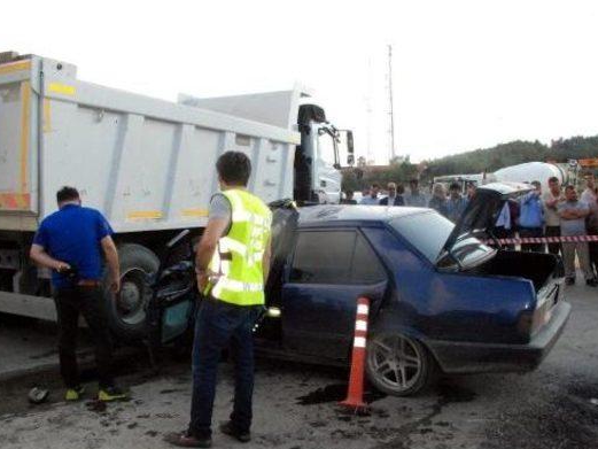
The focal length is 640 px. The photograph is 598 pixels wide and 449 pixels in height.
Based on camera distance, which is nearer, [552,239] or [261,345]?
[261,345]

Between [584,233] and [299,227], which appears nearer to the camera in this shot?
[299,227]

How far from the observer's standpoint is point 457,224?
4.73 metres

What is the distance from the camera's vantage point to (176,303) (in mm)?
4964

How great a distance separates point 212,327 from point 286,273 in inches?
58.3

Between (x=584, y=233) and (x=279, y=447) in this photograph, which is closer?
(x=279, y=447)

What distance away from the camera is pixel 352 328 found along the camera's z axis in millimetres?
4843

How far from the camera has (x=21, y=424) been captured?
4325mm

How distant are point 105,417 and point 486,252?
3.35 m

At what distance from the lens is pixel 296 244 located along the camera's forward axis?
5271mm

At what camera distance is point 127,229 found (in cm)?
644

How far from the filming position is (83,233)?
15.6 ft

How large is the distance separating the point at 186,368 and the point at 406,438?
2326 mm

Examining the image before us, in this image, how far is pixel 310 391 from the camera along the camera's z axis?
501 cm

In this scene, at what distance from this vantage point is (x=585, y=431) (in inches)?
163

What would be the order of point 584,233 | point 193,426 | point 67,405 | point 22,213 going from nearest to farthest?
point 193,426, point 67,405, point 22,213, point 584,233

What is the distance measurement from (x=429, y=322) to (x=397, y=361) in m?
0.42

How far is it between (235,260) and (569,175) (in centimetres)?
3334

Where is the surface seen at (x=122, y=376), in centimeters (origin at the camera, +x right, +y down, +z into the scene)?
(-153, 131, 553)

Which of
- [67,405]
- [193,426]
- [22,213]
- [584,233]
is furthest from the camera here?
[584,233]

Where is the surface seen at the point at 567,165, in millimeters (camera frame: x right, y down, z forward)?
(14766, -3219, 35839)

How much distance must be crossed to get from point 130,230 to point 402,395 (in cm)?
322

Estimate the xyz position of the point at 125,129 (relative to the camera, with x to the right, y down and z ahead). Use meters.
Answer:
(-1.70, -0.93, 6.26)
